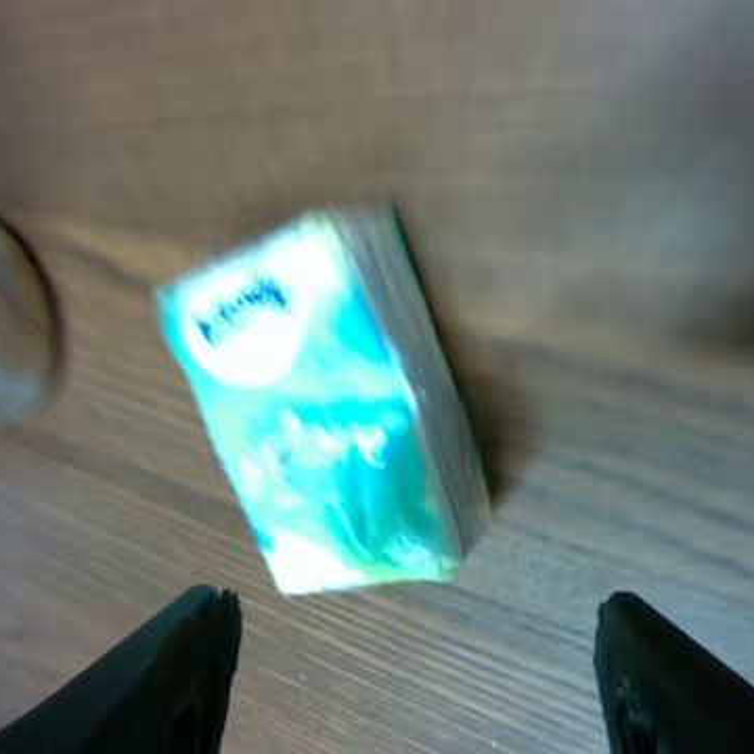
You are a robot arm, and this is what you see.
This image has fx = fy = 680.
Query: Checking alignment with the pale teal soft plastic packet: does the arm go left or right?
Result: left
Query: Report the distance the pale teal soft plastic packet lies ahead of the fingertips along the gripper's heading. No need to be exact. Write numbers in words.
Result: five centimetres
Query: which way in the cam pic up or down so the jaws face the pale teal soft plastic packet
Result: up
